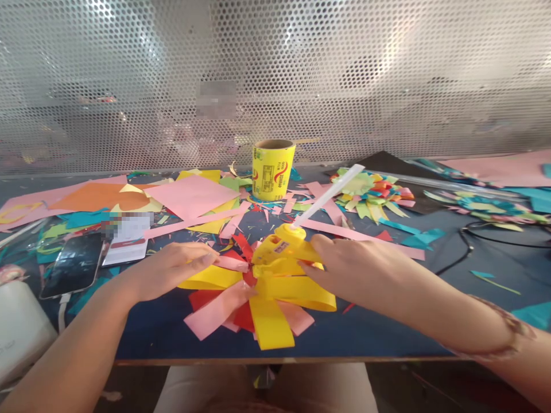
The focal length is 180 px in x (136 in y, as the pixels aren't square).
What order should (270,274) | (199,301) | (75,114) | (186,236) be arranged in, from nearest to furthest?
(199,301)
(270,274)
(186,236)
(75,114)

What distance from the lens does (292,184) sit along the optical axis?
55.0 cm

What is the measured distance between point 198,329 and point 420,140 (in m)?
0.918

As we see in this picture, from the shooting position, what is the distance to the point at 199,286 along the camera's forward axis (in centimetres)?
21.5

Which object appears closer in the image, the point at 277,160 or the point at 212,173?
the point at 277,160

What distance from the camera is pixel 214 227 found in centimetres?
35.7

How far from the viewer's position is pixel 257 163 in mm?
388

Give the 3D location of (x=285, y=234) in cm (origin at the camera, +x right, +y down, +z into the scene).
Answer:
(0.9, 4.1, 20.8)

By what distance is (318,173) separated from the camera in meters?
0.621

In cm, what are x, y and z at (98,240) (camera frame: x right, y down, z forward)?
(-34.3, 9.0, 27.9)

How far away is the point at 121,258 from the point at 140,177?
1.325 ft

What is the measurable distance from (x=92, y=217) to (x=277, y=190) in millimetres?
446

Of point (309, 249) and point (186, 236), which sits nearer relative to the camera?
point (309, 249)

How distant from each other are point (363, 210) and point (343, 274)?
0.310 meters

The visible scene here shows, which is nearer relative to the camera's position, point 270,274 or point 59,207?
point 270,274

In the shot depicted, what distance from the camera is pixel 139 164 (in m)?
0.556

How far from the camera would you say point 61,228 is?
0.289 metres

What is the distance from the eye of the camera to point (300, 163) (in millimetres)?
674

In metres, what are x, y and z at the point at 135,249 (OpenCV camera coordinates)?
(-0.253, 0.105, 0.276)

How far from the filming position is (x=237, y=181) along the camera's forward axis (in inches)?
20.17

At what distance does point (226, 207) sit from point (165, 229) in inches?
6.02

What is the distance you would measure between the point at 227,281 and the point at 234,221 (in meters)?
0.175

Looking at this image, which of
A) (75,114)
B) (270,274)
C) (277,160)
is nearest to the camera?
(270,274)
